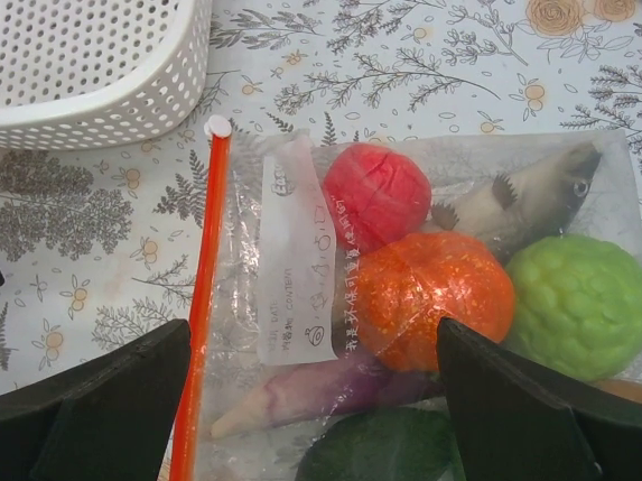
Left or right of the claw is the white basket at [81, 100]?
Left.
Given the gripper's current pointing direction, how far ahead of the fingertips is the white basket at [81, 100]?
Roughly 14.8cm.
